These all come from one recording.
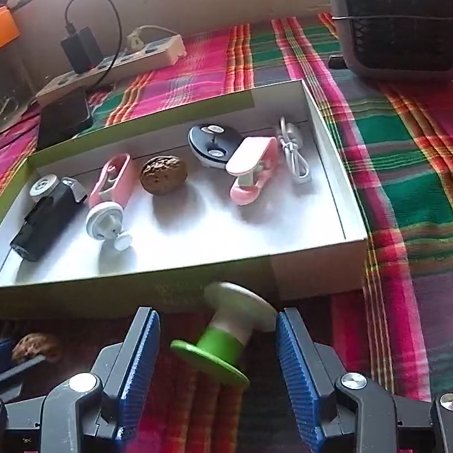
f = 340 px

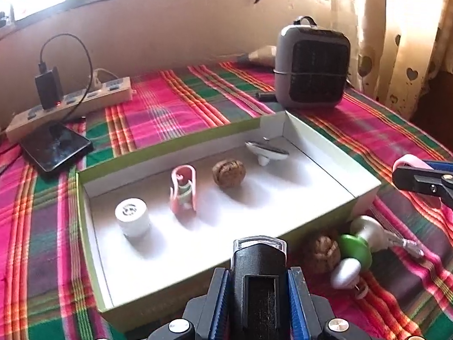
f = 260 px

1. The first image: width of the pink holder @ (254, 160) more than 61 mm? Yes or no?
No
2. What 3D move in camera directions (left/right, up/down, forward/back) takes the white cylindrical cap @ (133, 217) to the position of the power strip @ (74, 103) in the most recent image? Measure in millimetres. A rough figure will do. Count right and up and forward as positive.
[-208, 182, 146]
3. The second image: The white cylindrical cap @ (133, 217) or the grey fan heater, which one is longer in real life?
grey fan heater
